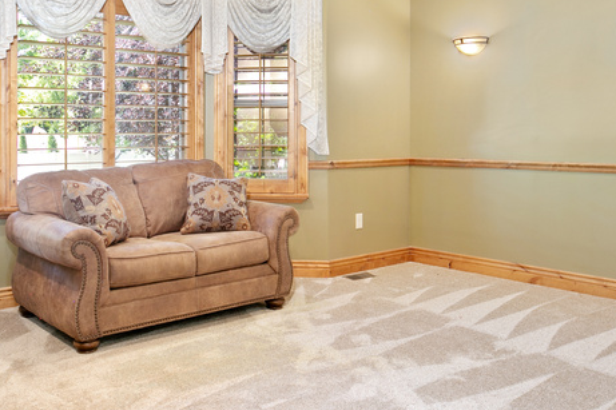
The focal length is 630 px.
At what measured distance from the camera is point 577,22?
183 inches

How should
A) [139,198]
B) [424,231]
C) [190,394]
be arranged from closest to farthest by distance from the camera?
[190,394]
[139,198]
[424,231]

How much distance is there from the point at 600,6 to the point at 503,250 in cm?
189

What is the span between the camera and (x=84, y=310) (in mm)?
3144

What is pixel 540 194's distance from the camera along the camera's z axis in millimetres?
4973

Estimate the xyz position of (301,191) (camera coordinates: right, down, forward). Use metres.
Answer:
(-0.08, -0.11, 4.93)

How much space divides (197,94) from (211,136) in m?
0.35

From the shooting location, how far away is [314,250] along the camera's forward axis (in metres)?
5.01

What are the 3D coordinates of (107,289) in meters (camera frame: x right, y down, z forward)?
(-1.06, 0.44, 3.22)

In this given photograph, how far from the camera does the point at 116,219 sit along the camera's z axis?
11.6 ft

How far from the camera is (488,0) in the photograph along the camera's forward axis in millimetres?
5081

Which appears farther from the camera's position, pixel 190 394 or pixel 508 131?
pixel 508 131

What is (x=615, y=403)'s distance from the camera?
294cm

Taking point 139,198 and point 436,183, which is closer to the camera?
point 139,198

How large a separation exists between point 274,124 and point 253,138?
198mm

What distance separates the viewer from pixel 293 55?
477cm

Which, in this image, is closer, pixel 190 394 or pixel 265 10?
pixel 190 394

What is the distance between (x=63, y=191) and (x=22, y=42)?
44.3 inches

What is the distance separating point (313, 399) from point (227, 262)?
120cm

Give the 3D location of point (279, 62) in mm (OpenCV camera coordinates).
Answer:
(-238, -1130, 4868)

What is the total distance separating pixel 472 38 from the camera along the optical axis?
5.09 metres

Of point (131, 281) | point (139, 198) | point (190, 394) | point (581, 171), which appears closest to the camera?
point (190, 394)

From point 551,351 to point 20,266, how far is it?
9.79ft
